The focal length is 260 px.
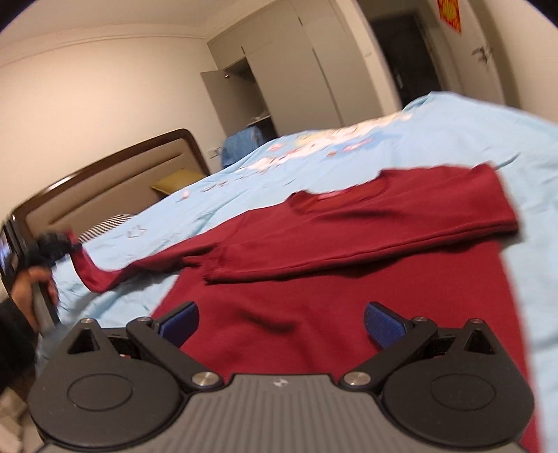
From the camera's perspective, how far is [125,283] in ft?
1.348

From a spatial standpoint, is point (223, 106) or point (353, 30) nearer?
point (353, 30)

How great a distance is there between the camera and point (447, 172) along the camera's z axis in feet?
1.007

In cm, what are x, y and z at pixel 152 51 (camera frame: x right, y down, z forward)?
(-143.6, -213.8, 205.9)

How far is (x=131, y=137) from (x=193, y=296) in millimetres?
2338

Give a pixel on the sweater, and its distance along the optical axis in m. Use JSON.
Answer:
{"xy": [349, 251], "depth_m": 0.250}

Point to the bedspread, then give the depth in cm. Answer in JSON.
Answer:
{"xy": [453, 139], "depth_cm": 45.7}

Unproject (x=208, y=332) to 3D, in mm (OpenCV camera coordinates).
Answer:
(-66, 84, 220)

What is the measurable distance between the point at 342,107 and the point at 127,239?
8.527 feet

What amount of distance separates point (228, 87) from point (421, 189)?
345.5 cm

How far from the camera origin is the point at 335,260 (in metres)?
0.243

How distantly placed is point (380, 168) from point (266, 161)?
97.7 cm

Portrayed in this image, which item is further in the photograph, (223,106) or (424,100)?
(223,106)

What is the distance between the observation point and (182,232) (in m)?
0.583

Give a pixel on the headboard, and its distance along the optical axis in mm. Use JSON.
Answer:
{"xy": [104, 181], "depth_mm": 1556}

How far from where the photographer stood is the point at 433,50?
2557 millimetres

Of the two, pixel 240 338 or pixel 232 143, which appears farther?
pixel 232 143

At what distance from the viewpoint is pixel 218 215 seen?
63.4 cm

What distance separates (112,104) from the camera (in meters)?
1.772

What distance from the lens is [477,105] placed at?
585 millimetres
